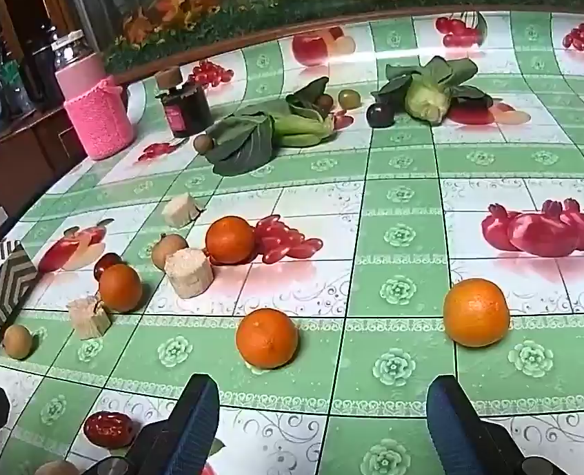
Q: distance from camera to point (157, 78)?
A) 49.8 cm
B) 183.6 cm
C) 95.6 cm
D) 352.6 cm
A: A
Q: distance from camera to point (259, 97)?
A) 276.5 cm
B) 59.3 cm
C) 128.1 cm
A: B
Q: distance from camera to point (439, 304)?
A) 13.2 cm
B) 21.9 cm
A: B
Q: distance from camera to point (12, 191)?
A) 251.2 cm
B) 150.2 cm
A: B
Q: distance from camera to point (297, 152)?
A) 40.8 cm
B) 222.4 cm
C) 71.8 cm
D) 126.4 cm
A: A
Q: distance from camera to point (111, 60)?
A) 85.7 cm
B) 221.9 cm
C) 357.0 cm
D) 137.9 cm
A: D
